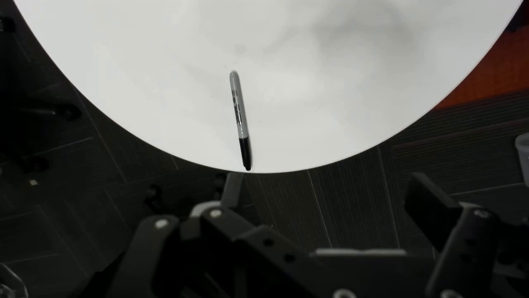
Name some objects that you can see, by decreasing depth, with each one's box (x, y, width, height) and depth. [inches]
black office chair: [0, 17, 81, 156]; 57.0 in
black and gray marker: [229, 71, 22, 100]; 14.9 in

